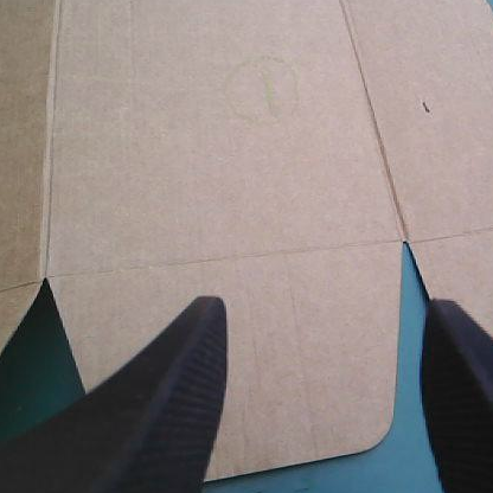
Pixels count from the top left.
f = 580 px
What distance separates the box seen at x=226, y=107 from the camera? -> Around 35.1 centimeters.
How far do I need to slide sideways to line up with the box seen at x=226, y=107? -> Around 5.7 centimeters to the left.
